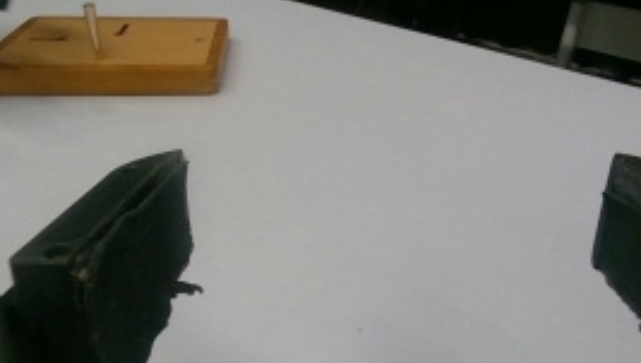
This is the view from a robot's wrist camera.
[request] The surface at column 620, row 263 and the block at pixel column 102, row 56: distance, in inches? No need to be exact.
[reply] approx. 15 inches
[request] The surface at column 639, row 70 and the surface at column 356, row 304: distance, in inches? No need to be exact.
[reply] approx. 74 inches
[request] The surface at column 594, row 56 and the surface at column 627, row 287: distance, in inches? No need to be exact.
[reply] approx. 77 inches
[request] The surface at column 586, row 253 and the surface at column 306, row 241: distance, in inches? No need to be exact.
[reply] approx. 6 inches
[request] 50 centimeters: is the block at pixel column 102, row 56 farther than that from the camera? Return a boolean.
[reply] false
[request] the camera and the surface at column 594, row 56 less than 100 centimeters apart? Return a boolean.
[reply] false
